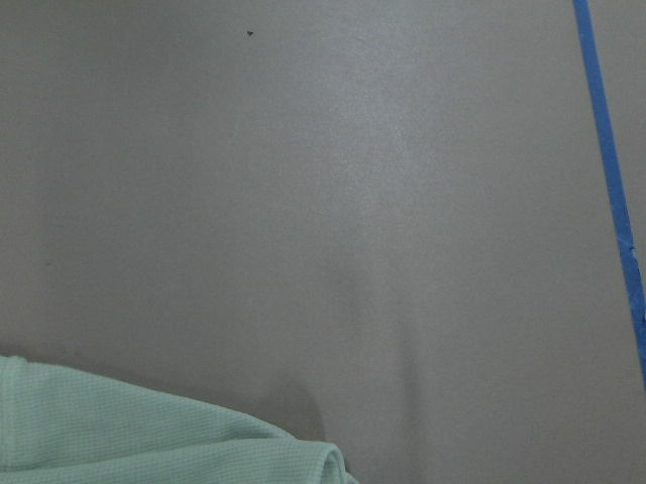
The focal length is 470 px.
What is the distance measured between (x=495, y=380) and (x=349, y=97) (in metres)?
0.18

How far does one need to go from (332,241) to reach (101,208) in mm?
130

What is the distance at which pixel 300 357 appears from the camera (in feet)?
0.82

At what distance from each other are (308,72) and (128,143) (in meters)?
0.11

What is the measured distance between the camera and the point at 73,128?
0.877 ft

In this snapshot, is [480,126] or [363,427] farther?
[480,126]

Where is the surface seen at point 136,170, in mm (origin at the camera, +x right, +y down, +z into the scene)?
(-106, -40, 265)

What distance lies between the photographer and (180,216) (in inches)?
10.26

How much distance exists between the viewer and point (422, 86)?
0.29 meters

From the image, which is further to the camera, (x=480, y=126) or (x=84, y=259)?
(x=480, y=126)

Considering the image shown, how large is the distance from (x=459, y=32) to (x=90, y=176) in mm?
241

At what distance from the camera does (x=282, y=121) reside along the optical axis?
10.91 inches

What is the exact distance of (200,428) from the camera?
0.776ft

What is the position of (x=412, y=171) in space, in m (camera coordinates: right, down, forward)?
(0.052, -0.041, 0.276)

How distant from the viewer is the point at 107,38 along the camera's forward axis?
28.0cm

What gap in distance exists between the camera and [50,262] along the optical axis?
0.25 meters

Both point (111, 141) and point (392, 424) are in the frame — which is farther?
point (111, 141)

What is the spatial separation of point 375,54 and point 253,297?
167 millimetres

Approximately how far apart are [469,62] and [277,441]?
0.819ft

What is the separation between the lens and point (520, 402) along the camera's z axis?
0.25 meters

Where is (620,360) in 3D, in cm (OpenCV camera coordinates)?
(16.7, 6.8, 26.2)
